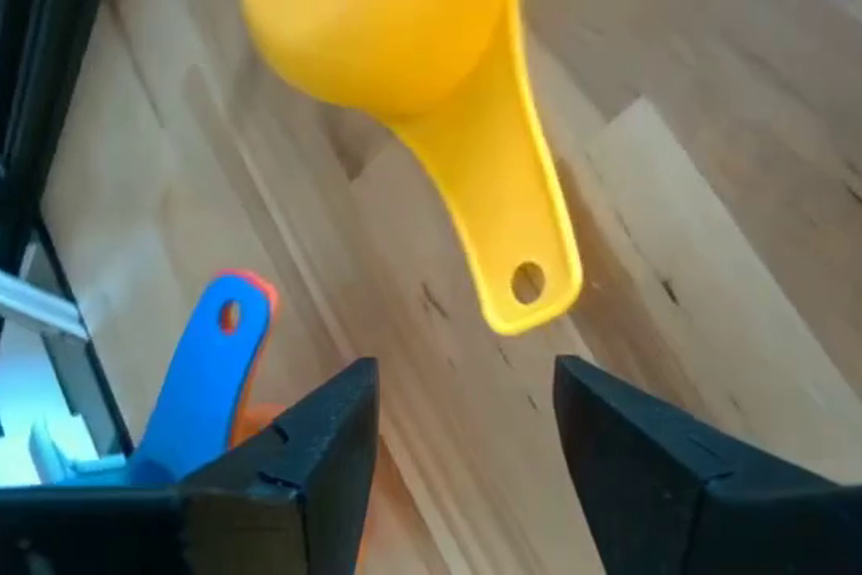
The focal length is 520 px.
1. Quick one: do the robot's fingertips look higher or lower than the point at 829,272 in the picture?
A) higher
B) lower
B
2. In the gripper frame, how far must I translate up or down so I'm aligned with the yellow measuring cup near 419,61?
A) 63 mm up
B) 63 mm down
A
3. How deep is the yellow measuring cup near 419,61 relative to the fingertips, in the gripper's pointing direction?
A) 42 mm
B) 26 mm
A
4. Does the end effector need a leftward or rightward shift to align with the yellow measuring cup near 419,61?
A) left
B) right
A
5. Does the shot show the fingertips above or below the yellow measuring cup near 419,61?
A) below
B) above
A
